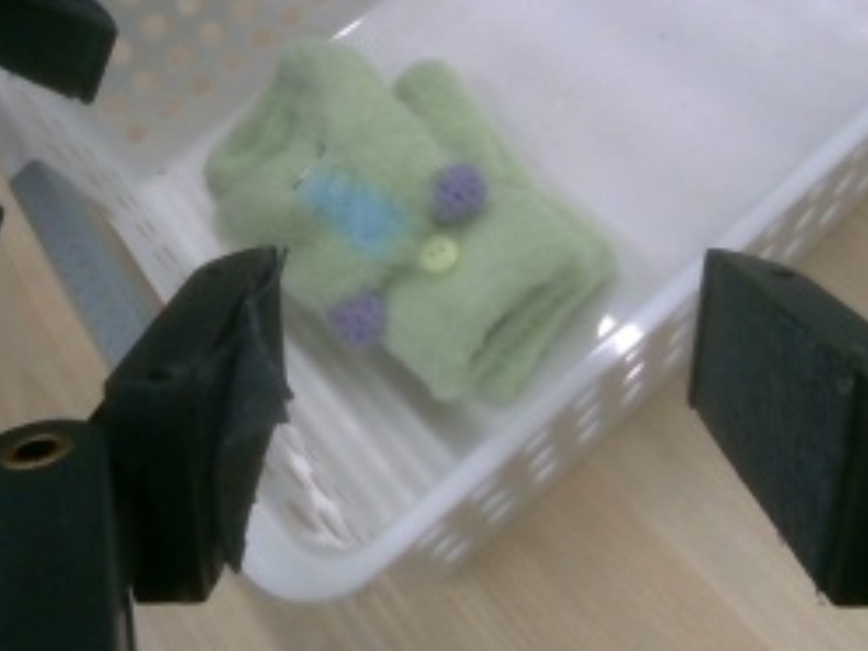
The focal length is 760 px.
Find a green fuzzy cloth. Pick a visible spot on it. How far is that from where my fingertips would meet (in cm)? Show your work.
Where the fingertips would meet: at (478, 292), depth ≈ 11.2 cm
Green fuzzy cloth: at (449, 264), depth ≈ 21.0 cm
Forward = object depth - fingertip depth = 21.0 - 11.2 = 9.8 cm
Right of the fingertips ≈ 0.0 cm
Down from the fingertips ≈ -0.2 cm
Distance = √(forward² + right² + down²) = √(9.8² + 0.0² + (-0.2)²) = 9.8 cm
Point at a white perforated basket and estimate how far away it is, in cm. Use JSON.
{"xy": [722, 5], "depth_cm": 27.6}
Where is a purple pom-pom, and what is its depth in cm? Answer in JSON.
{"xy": [460, 201], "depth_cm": 20.8}
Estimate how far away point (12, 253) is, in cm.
30.3
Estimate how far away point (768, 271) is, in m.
0.090
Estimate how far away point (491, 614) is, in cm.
19.9
